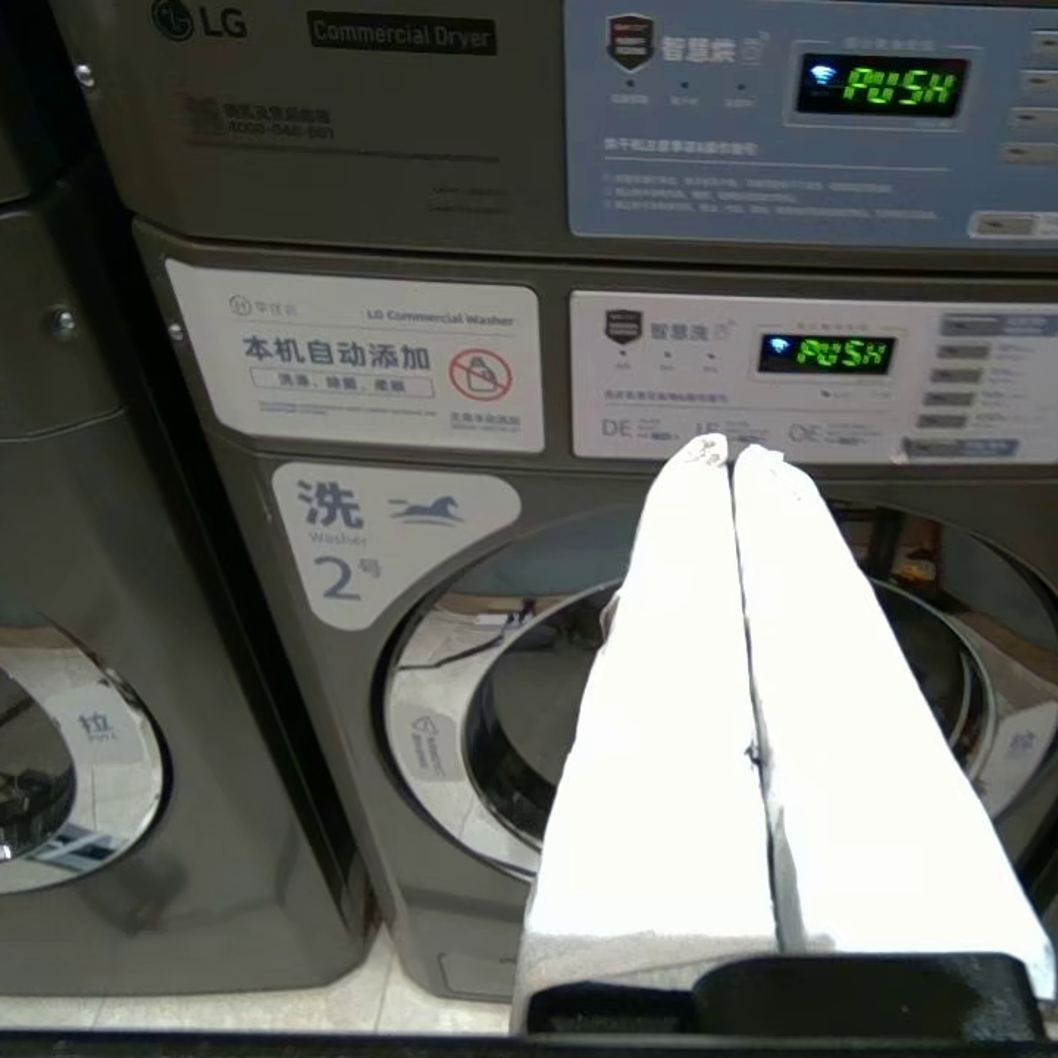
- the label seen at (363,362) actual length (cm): 18.8
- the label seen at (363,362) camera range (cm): 51.3
